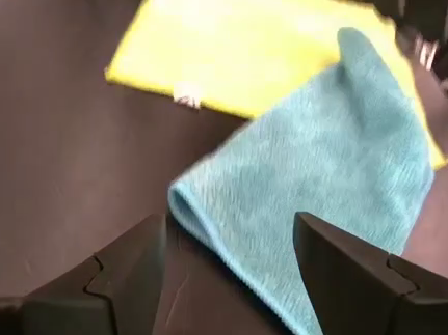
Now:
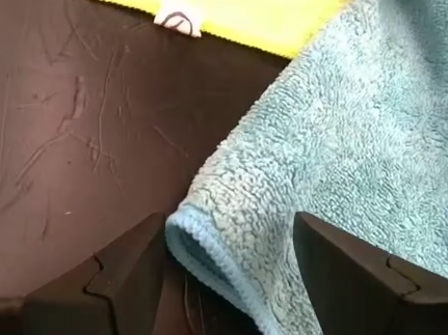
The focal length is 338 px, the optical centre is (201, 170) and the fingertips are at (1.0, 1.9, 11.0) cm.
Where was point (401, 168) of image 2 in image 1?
[327, 185]
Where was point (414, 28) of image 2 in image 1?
[347, 101]
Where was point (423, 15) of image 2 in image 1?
[350, 93]
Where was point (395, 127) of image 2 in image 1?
[326, 161]
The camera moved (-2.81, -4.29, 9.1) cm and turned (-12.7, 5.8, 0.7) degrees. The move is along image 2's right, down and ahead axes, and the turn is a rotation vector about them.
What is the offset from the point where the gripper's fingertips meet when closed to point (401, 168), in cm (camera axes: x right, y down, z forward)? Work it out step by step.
In image 1: (327, 185)
Lens distortion: small
Without the rotation = (327, 185) rotated by (12.7, -5.8, -0.7) degrees = (291, 109)
Shift in x = 291 − 401 = -110 px
Pixels from centre = 291 − 201 = 90 px
Depth = (focal length × move right − pixels from centre × move ahead) ÷ shift = (338 × (-2.81) − 90 × 9.1) ÷ (-110) = (-949.78 − 819) ÷ (-110) = -1768.78 ÷ (-110) = 16.1 cm
Right of the camera ≈ 9.7 cm
Down from the camera ≈ -0.1 cm
Offset = (right, down, depth) − fingertips = (9.7, -0.1, 16.1) − (1.0, 1.9, 11.0) = (8.7, -2.0, 5.1) cm
Is that point where the fingertips would close? no
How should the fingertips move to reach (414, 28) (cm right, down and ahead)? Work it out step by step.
In image 1: (347, 101)
Lens distortion: small
Without the rotation = (347, 101) rotated by (12.7, -5.8, -0.7) degrees = (315, 21)
Shift in x = 315 − 414 = -99 px
Pixels from centre = 315 − 201 = 114 px
Depth = (focal length × move right − pixels from centre × move ahead) ÷ shift = (338 × (-2.81) − 114 × 9.1) ÷ (-99) = (-949.78 − 1037.4) ÷ (-99) = -1987.18 ÷ (-99) = 20.1 cm
Right of the camera ≈ 12.9 cm
Down from the camera ≈ -8.6 cm
Offset = (right, down, depth) − fingertips = (12.9, -8.6, 20.1) − (1.0, 1.9, 11.0) = (11.9, -10.5, 9.1) cm
Is that point where the fingertips would close? no
